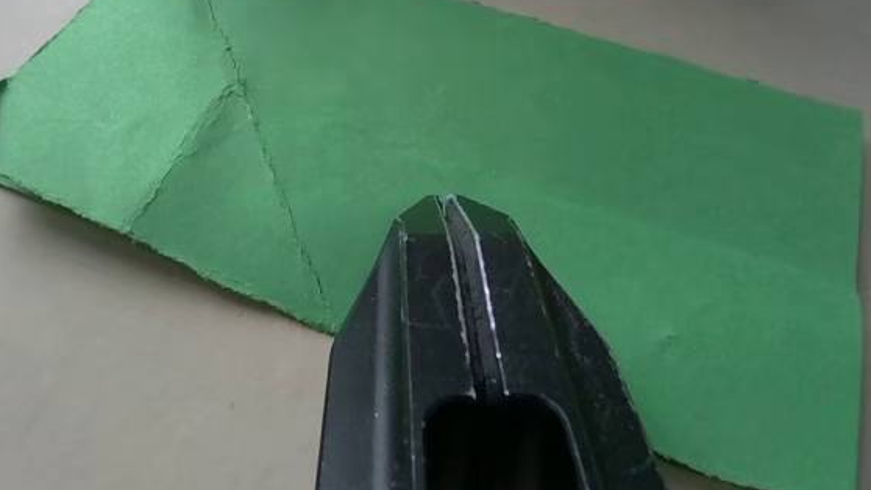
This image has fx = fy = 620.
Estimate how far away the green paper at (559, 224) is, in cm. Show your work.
Real size ≈ 14.6 cm
Edge pixels: (30, 62), (858, 316)
Size in pixels = sqrt((858 - 30)^2 + (316 - 62)^2) = 866 px
Depth = focal length * real size / size in pixels = 620 * 14.6 / 866 = 10.5 cm
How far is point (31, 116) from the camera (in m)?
0.108
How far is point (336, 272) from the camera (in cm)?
9.7
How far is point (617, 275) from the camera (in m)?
0.098
